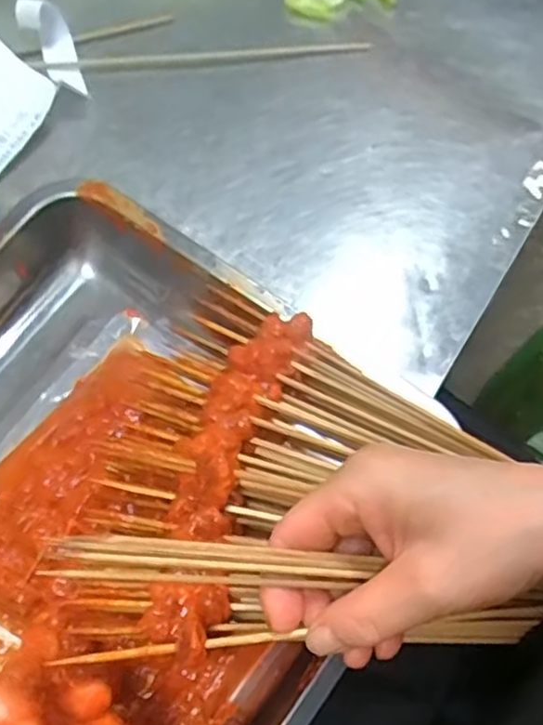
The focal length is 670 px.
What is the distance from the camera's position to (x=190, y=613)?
24.5cm

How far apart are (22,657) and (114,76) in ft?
1.384

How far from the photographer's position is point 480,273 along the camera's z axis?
469 mm

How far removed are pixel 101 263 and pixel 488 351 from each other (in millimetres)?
897

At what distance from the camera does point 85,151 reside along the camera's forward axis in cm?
49.5

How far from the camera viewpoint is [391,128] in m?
0.518

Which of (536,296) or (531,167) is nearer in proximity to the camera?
(531,167)

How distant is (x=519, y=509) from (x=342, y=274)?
249mm

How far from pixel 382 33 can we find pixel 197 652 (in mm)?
483

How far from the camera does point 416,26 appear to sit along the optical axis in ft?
1.872

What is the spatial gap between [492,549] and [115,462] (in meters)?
0.204

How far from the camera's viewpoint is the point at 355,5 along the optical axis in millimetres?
582

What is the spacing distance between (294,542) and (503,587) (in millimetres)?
77

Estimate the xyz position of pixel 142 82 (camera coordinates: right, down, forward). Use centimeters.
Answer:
(-9.2, -18.6, 53.0)

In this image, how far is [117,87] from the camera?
524 mm

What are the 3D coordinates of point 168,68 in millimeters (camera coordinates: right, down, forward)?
(-75, -197, 538)

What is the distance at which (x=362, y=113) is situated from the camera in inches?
20.64

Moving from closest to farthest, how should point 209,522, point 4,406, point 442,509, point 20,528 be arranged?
point 442,509
point 209,522
point 20,528
point 4,406

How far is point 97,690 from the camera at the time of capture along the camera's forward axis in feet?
0.798

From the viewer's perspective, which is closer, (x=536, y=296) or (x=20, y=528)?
(x=20, y=528)

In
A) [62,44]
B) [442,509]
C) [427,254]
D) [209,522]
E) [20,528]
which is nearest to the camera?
[442,509]

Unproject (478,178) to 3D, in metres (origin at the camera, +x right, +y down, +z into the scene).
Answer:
(0.138, -0.114, 0.502)

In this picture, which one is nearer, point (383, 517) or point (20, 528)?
point (383, 517)
